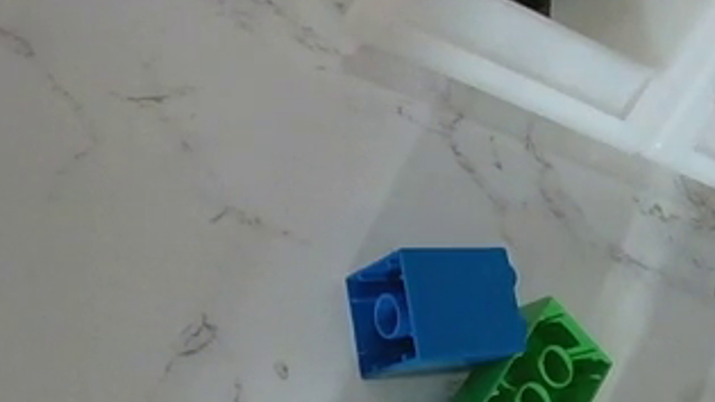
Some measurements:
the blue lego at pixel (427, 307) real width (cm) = 3
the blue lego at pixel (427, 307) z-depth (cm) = 24
